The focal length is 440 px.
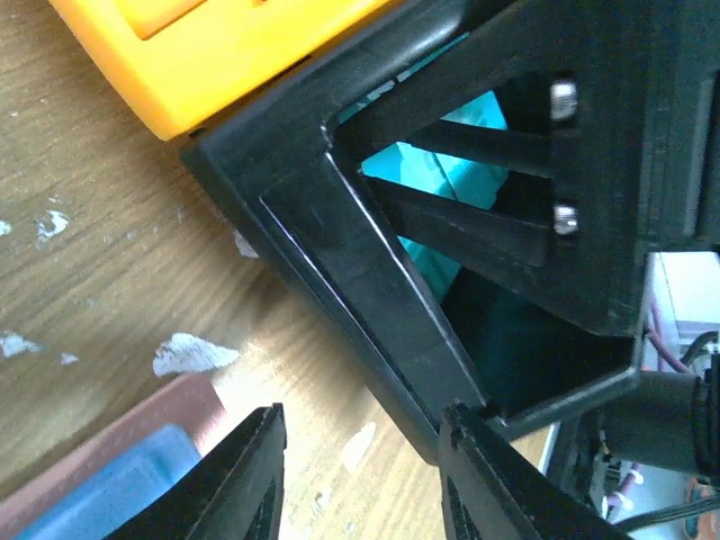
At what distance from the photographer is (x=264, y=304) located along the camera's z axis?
0.129 meters

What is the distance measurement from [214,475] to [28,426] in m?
0.051

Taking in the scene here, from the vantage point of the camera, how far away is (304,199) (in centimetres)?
8.7

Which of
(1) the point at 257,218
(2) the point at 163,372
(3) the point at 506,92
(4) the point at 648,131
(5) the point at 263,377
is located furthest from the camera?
(3) the point at 506,92

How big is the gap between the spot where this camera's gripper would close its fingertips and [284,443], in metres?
0.019

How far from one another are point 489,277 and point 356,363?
0.040 meters

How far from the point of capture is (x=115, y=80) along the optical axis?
7.7 centimetres

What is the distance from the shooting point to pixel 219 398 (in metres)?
0.117

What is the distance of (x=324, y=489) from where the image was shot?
0.142 m

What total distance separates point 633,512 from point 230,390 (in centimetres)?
40.5

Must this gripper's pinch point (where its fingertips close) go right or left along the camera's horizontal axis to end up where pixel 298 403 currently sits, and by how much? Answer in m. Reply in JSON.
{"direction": "left", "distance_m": 0.019}

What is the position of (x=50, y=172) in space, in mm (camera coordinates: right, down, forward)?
(-65, -22, 93)

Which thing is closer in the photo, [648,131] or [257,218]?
[648,131]

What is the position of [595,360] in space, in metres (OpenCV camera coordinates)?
(0.067, 0.024, 0.123)

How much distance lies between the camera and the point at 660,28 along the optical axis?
0.058m

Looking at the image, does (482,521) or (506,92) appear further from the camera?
(506,92)

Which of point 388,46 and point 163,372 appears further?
point 163,372

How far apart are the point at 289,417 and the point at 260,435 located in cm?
5.5

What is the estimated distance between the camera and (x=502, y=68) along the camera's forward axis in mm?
73

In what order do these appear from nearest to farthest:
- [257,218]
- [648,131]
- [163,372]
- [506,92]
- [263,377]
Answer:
[648,131] → [257,218] → [163,372] → [263,377] → [506,92]

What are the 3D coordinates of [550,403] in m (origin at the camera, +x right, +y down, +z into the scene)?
(0.052, 0.035, 0.120)

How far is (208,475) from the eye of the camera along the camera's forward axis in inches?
2.53

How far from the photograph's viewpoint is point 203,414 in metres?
0.114

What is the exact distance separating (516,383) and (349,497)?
0.070m

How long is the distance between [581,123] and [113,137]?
0.098 metres

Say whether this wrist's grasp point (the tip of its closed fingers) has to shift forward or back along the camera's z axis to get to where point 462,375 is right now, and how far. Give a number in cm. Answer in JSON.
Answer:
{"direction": "forward", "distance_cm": 2.3}

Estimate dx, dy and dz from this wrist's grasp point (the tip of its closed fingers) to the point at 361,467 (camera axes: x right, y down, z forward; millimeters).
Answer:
(0, 33, 59)
